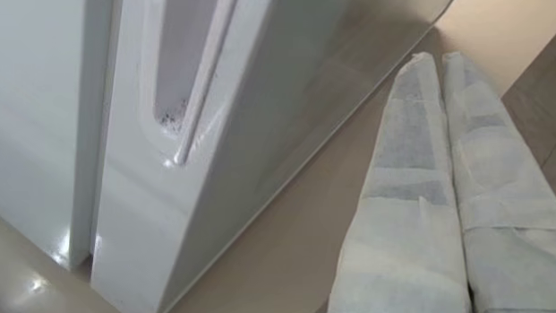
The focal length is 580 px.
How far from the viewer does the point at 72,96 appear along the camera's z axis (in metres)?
0.205

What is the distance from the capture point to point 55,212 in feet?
0.935

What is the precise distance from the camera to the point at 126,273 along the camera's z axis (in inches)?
11.60

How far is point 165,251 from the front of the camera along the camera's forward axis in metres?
0.251

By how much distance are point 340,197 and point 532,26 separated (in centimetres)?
34.9

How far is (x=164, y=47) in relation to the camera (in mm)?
155

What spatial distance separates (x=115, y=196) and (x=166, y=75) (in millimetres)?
92

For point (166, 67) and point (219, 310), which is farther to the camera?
point (219, 310)

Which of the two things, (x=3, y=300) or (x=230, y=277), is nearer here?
(x=3, y=300)

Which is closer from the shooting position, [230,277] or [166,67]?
[166,67]

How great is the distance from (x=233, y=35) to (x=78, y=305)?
0.776 ft

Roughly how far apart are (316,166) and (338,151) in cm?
2.5

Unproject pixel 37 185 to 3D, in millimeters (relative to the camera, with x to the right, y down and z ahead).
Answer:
(-102, 11, 277)

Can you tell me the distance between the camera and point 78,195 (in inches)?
10.30

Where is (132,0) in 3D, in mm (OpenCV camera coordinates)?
(-38, -42, 161)

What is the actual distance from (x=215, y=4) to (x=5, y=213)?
23.5 centimetres

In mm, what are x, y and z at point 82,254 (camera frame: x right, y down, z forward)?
(-96, 48, 322)

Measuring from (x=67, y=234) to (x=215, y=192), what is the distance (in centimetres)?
10.8

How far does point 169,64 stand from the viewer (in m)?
0.161

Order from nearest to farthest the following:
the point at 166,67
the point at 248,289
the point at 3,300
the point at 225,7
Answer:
the point at 225,7, the point at 166,67, the point at 3,300, the point at 248,289

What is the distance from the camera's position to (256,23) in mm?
139

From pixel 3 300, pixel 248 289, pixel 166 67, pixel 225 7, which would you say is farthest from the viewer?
pixel 248 289

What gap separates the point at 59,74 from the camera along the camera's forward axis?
0.201m
